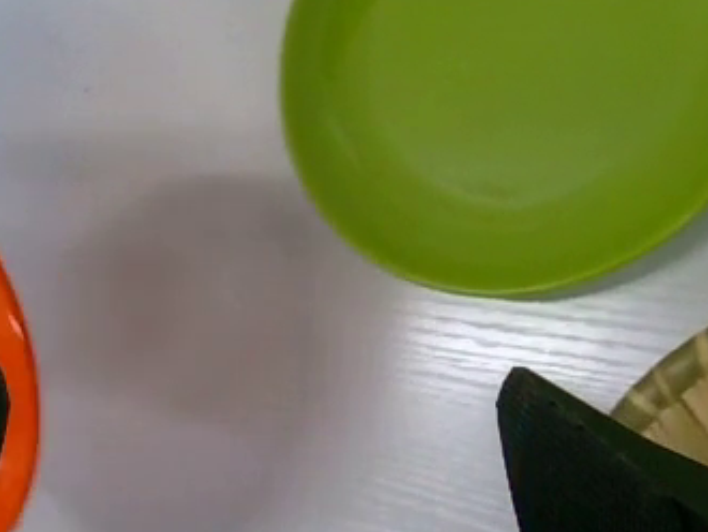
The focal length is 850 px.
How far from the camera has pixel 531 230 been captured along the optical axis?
24.9 cm

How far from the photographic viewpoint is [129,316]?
1.071ft

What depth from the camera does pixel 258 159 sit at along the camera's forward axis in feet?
1.00

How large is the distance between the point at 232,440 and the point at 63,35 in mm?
196

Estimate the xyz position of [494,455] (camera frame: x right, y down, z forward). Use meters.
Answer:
(0.041, 0.056, 0.253)

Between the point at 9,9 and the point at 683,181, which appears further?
the point at 9,9

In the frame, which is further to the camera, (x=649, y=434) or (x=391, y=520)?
(x=391, y=520)

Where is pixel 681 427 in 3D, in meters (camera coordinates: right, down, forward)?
(0.081, 0.040, 0.215)

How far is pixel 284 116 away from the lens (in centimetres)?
28.4

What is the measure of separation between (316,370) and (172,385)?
2.50 inches

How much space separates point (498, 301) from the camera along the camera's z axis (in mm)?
258

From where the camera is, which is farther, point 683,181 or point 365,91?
point 365,91

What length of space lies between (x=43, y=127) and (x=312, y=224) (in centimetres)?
14.9

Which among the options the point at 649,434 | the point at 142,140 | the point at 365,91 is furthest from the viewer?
the point at 142,140

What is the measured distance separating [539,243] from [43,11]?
0.834 feet

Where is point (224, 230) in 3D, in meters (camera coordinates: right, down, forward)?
(-0.048, -0.013, 0.309)

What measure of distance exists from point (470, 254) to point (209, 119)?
4.76 inches

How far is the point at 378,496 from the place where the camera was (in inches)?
10.58

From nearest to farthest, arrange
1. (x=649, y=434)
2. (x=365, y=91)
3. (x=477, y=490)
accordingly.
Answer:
1. (x=649, y=434)
2. (x=477, y=490)
3. (x=365, y=91)

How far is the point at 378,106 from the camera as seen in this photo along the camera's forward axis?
0.913 feet

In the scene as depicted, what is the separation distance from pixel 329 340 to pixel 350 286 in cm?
1.9

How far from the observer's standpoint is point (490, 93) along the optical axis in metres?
0.26

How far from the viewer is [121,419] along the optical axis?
12.74 inches
